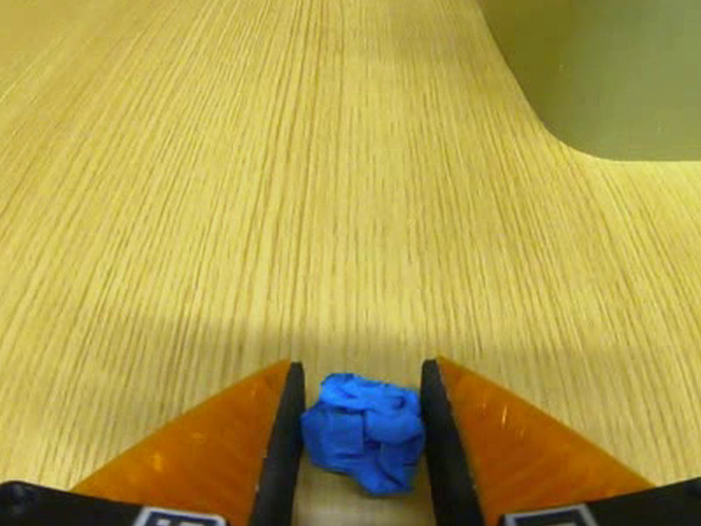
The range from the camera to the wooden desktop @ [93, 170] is 205 mm.
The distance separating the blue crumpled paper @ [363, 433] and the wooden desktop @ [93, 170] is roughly 156 mm.
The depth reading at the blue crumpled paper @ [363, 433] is 129 mm.
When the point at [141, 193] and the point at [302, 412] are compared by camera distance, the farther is the point at [141, 193].
